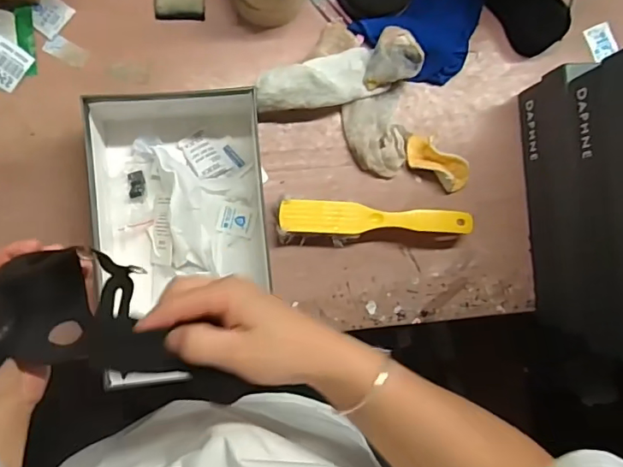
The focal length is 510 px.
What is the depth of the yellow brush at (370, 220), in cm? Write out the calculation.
Opposite edges: (277, 220), (473, 225)
Actual size across the view ≈ 23.1 cm
Size in the image = √((473 − 277)² + (225 − 220)²) = 196 px
Distance from the camera = focal length × actual size / size in the image = 510 × 23.1 / 196 = 60.1 cm
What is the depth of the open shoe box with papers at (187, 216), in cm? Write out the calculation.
Opposite edges: (144, 94), (144, 316)
Actual size across the view ≈ 24.5 cm
Size in the image = 316 − 94 = 222 px
Distance from the camera = focal length × actual size / size in the image = 510 × 24.5 / 222 = 56.3 cm
